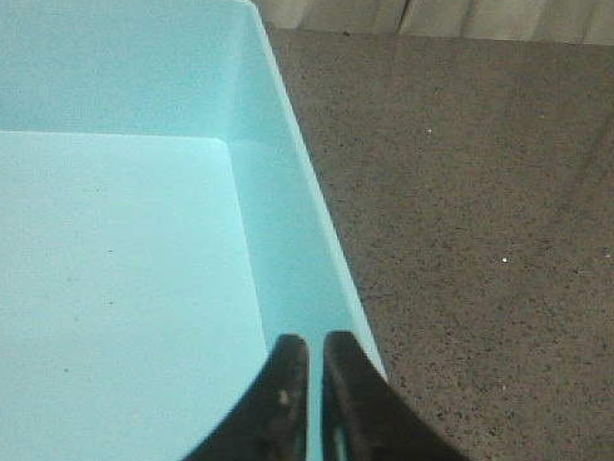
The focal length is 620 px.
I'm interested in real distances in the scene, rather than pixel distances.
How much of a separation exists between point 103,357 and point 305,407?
23.9 centimetres

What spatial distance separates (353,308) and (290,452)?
13.2 centimetres

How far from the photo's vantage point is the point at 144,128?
43.1 cm

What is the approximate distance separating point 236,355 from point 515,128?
0.364 meters

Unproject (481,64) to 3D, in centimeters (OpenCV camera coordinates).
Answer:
(18.4, -17.5, 65.1)

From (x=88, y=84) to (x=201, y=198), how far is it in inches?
4.08

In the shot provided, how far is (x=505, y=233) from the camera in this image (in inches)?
16.97

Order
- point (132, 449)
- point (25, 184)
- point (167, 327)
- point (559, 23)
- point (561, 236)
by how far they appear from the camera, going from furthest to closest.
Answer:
point (559, 23)
point (561, 236)
point (25, 184)
point (167, 327)
point (132, 449)

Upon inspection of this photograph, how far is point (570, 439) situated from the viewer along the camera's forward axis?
0.309 meters

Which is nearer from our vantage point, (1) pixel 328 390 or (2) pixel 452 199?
(1) pixel 328 390

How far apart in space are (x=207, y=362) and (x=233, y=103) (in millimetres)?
189

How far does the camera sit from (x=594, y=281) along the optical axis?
1.331 feet

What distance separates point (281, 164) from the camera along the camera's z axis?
296mm

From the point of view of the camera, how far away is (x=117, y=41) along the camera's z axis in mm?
387

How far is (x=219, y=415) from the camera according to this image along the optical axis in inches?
11.24

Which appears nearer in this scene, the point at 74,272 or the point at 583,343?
the point at 74,272

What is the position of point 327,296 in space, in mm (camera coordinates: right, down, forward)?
(8, 24, 224)

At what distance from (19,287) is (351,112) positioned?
0.310 meters

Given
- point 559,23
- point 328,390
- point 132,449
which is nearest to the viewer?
point 328,390

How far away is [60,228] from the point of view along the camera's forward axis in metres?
0.358

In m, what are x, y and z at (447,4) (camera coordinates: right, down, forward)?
(0.150, -0.241, 0.662)

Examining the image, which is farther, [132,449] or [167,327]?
[167,327]

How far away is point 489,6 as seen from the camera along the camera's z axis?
691mm
